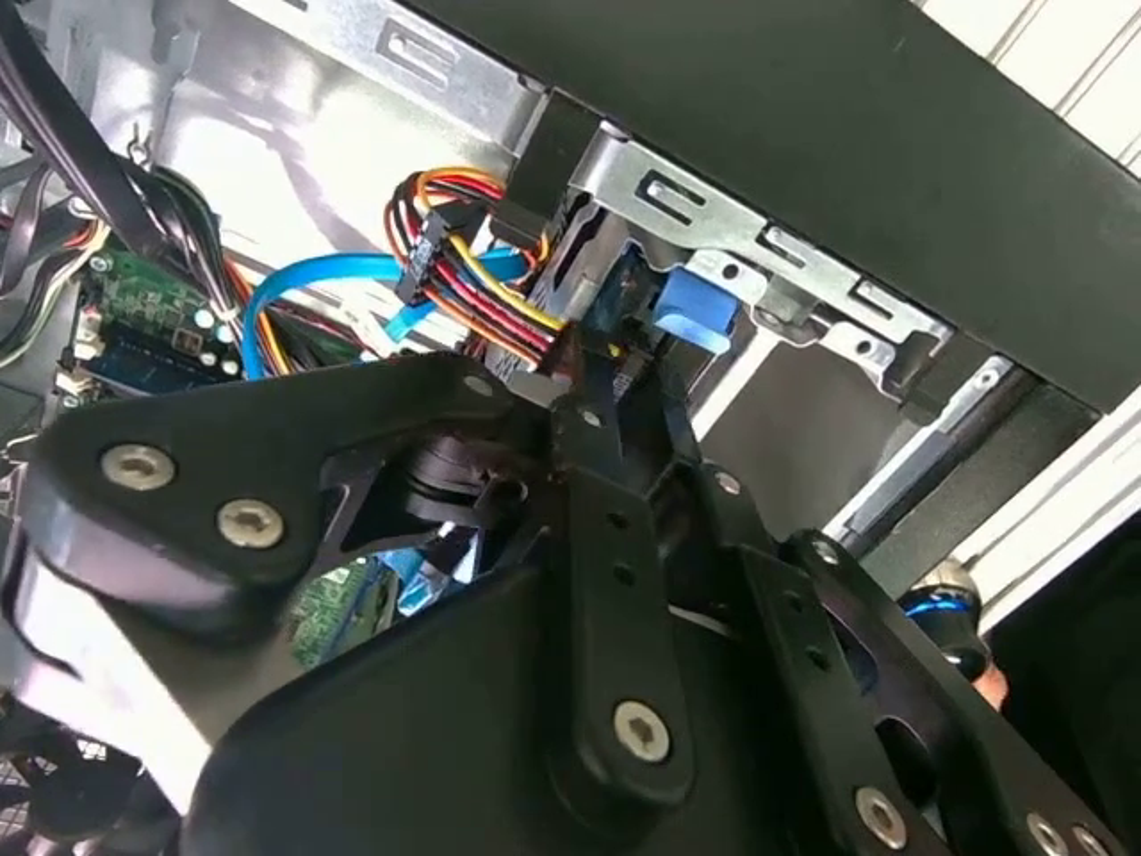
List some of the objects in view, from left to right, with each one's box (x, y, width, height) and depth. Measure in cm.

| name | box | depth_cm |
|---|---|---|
| black cable bundle | [0, 0, 166, 259] | 14.8 |
| black cable bundle | [0, 251, 77, 109] | 27.8 |
| black cable bundle | [130, 164, 111, 153] | 21.6 |
| multicolored power cable | [385, 168, 178, 196] | 15.0 |
| blue plastic latch | [654, 269, 84, 86] | 14.6 |

